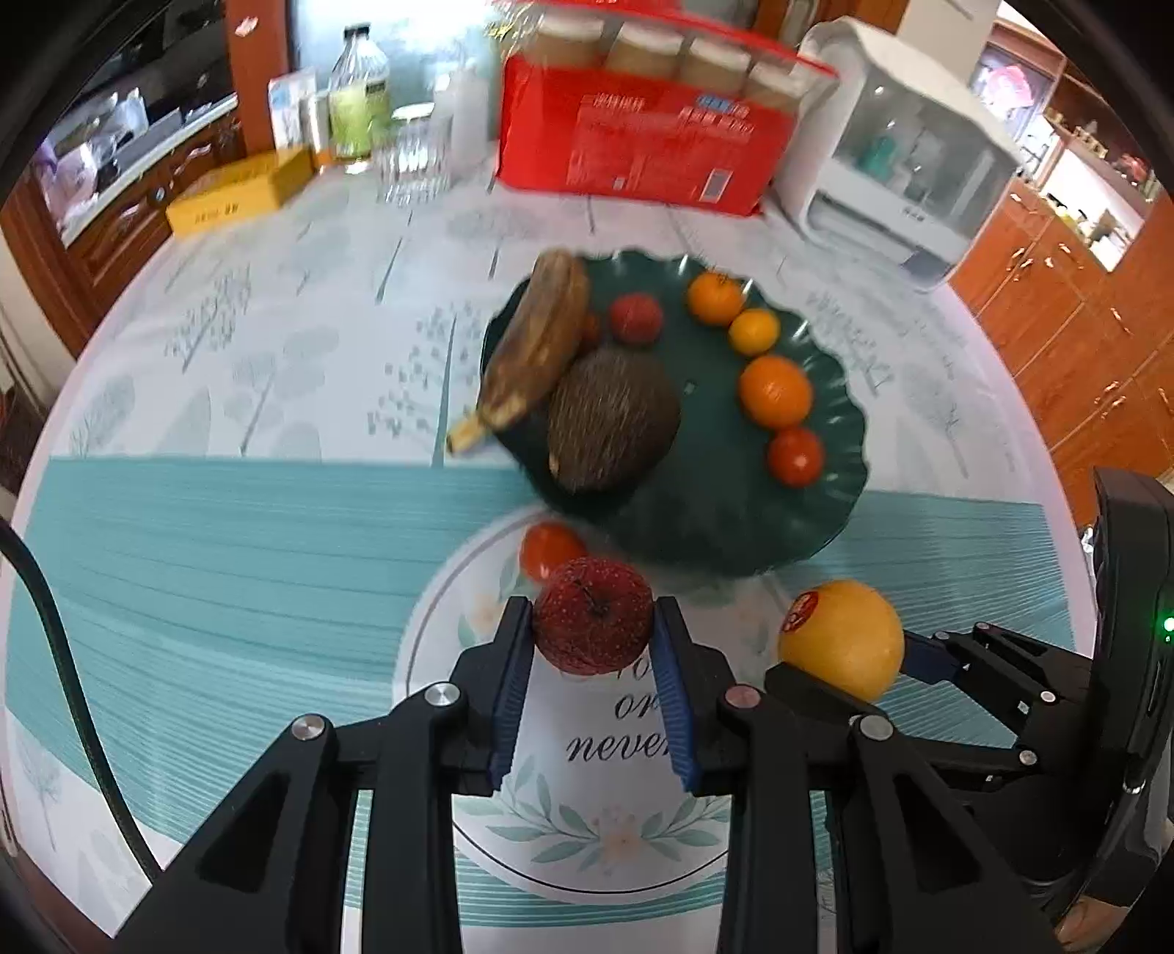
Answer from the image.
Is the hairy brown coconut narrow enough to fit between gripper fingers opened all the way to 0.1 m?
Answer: yes
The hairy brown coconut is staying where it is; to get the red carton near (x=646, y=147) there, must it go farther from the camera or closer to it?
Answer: closer
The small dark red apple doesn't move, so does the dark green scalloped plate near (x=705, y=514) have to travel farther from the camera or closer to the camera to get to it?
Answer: closer
